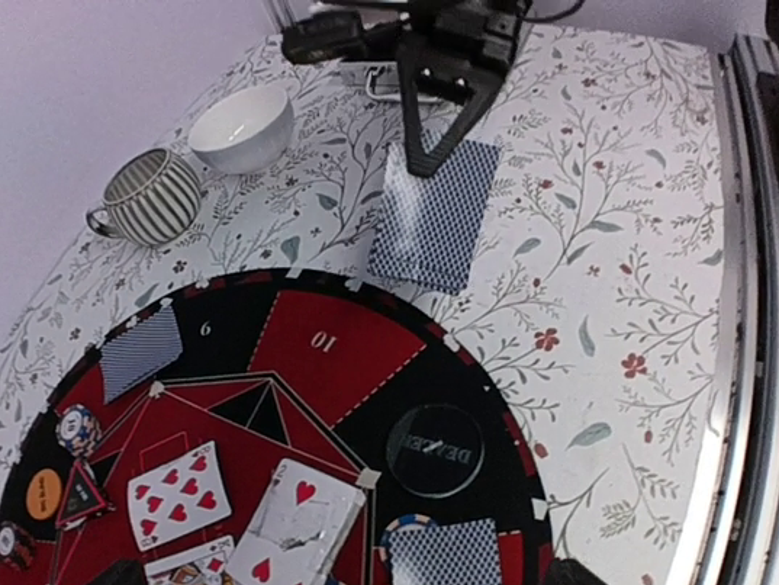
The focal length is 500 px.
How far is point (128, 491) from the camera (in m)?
0.350
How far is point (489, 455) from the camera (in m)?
0.286
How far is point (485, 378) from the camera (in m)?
0.314
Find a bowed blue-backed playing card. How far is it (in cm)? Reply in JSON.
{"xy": [433, 217], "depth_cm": 28.9}
